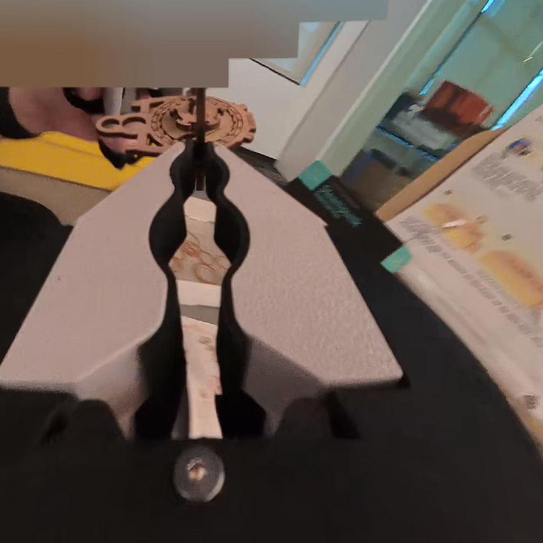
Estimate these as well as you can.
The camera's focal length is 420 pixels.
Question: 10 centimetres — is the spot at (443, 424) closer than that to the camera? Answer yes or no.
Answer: Yes

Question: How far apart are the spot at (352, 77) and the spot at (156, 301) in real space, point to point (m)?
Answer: 3.795 metres

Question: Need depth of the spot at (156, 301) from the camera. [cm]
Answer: 7.7 centimetres

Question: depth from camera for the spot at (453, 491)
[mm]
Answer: 63 millimetres

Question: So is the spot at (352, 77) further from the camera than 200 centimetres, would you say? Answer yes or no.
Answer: Yes

